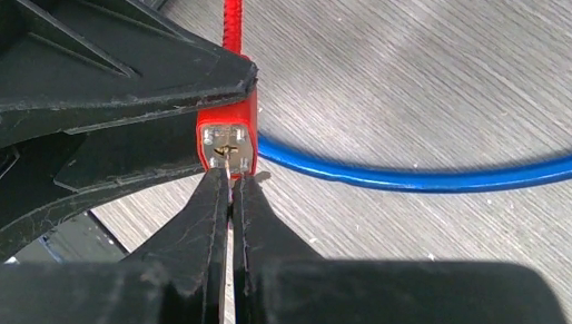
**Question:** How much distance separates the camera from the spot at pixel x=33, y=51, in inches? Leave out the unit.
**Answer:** 5.8

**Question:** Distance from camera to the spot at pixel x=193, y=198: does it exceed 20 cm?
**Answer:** No.

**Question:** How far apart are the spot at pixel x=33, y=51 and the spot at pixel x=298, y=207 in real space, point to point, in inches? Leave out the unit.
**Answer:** 8.5

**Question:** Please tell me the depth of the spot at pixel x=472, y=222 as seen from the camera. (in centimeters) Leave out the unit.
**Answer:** 29.6

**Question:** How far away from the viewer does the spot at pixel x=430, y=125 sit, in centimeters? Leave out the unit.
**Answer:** 29.0

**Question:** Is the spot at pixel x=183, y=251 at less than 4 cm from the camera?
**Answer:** No.

